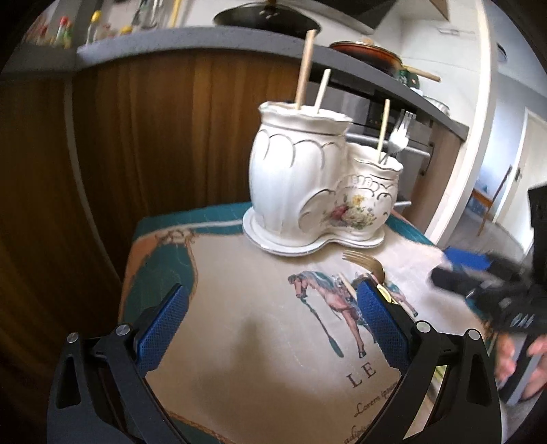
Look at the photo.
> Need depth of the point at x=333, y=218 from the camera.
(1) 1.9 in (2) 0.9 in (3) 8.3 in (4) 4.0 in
3
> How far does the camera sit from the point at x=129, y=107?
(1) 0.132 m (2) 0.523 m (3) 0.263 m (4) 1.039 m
3
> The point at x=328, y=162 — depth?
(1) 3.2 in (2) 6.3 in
2
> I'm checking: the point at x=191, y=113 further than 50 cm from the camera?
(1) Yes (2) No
2
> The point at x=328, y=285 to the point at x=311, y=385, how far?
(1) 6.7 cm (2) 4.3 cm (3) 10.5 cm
3
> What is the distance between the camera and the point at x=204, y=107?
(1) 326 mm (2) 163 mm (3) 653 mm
1
